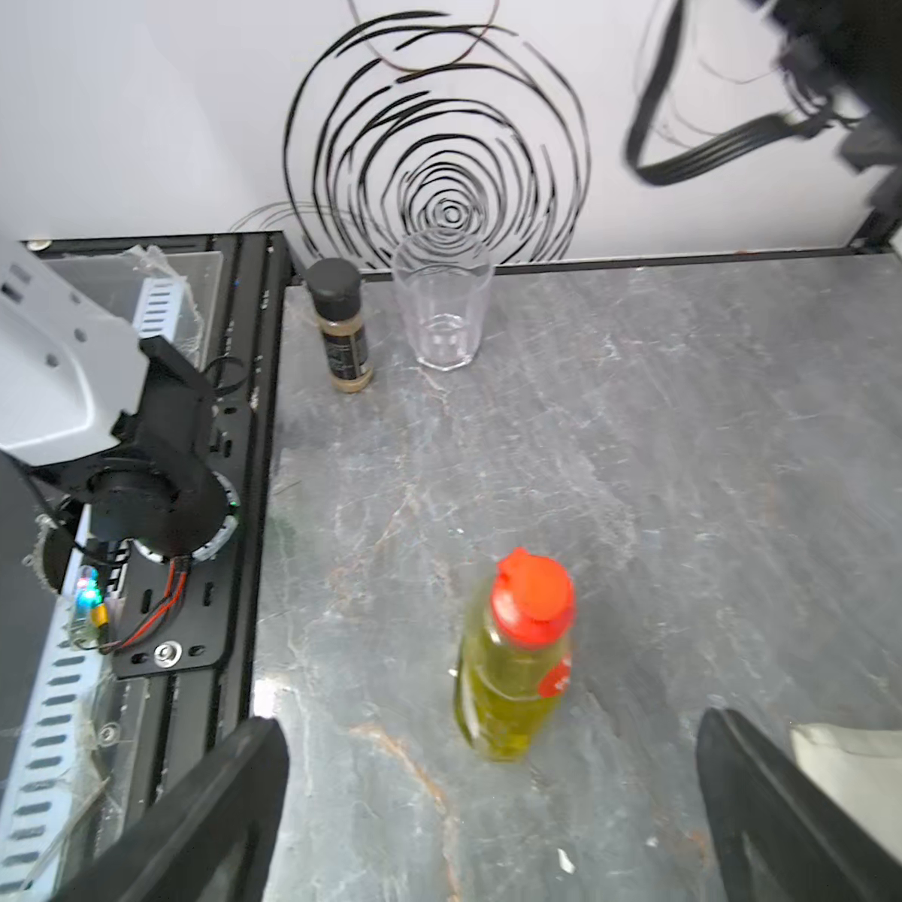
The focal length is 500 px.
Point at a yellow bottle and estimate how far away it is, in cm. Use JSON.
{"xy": [514, 665], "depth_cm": 18.7}
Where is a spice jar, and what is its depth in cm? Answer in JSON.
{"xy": [334, 279], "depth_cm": 37.2}
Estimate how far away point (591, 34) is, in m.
0.44
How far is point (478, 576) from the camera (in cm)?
37.9
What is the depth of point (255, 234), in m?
0.54
